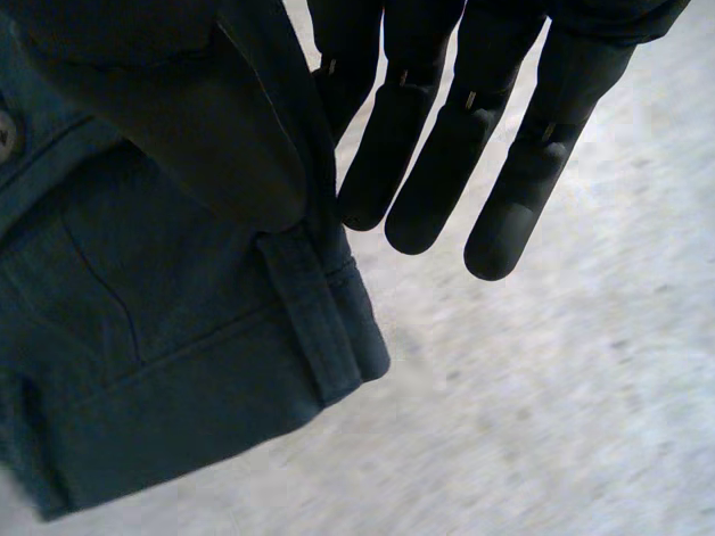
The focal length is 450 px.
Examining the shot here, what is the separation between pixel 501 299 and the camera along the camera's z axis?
611mm

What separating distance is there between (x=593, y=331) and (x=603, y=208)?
19.5 centimetres

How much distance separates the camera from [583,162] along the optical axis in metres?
0.698

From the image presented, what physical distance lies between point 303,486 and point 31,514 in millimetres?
271

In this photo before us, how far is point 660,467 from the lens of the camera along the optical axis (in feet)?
1.991

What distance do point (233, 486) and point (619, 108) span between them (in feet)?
2.640

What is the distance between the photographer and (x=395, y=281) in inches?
22.99

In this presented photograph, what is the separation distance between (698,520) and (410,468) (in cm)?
41.2

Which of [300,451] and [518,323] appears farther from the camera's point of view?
[518,323]

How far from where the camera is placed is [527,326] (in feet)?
2.005

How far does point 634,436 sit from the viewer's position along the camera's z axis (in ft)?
1.998

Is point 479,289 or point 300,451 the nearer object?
point 300,451

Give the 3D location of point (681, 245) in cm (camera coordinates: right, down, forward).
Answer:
(51.2, -3.6, 70.4)

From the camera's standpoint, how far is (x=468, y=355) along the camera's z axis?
58.3 centimetres

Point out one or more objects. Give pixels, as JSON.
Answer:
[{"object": "thick band", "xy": [327, 316]}, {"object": "garment", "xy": [167, 373]}, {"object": "small button", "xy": [1, 133]}]

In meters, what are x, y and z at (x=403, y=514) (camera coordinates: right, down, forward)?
(0.054, 0.288, 0.520)

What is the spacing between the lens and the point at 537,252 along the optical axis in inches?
25.25

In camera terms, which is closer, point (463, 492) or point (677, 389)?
point (463, 492)
